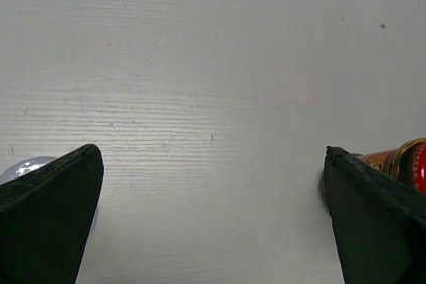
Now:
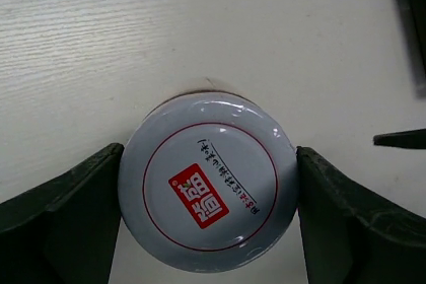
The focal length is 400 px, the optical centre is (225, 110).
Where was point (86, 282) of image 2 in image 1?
on the gripper
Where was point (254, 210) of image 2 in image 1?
moved
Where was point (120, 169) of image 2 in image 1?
on the gripper
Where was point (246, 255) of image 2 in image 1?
out of view
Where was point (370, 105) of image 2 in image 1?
out of view
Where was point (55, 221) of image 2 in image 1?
on the gripper
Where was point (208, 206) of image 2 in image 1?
out of view
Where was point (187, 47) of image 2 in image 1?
[293, 191]
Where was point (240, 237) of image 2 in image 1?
out of view
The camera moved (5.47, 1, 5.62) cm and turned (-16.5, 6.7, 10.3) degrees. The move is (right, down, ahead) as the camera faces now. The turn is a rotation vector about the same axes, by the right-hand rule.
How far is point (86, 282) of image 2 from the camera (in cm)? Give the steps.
Match in image 1: it moves with the camera, so can't triangulate
Estimated depth ≈ 10.4 cm
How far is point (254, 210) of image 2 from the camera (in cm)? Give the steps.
Match in image 1: it moved, so can't triangulate
Estimated depth ≈ 12.9 cm
